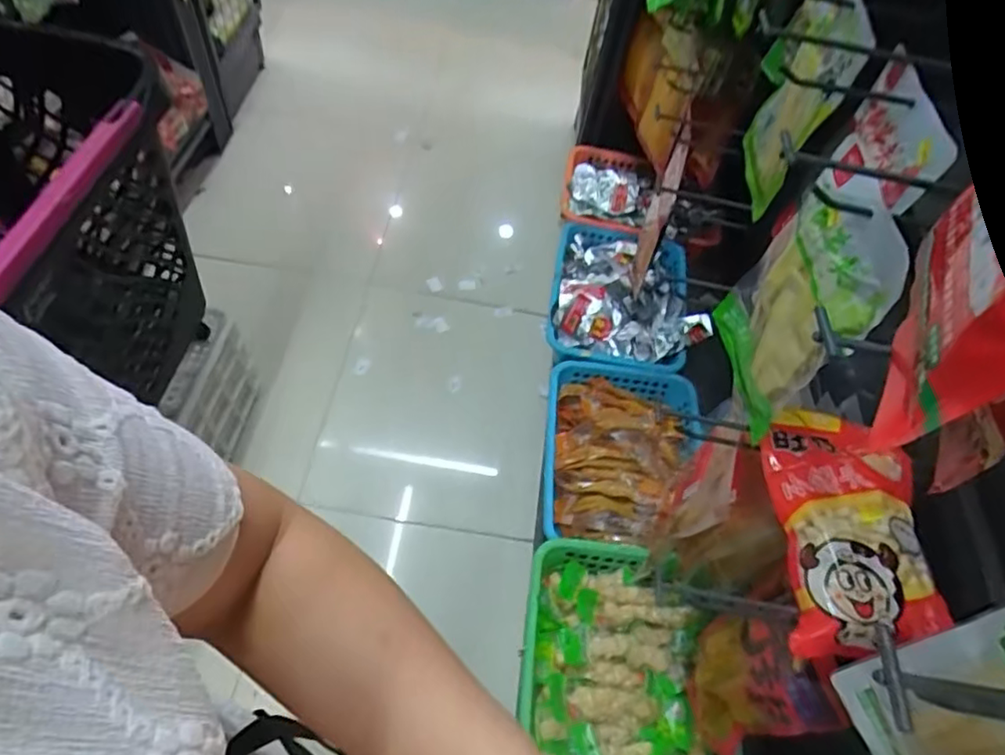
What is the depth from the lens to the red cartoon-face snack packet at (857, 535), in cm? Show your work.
Opposite edges: (821, 413), (857, 659)
Actual span parallel to the image plane ≈ 23.3 cm
Span in the image = sqrt((857 - 821)^2 + (659 - 413)^2) = 249 px
Focal length ≈ 630 px
Depth = focal length * actual span / span in the image = 630 * 23.3 / 249 = 59.0 cm
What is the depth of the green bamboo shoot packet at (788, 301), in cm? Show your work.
Opposite edges: (885, 204), (735, 395)
Actual span parallel to the image plane ≈ 22.1 cm
Span in the image = sqrt((885 - 735)^2 + (395 - 204)^2) = 243 px
Depth = focal length * actual span / span in the image = 630 * 22.1 / 243 = 57.3 cm
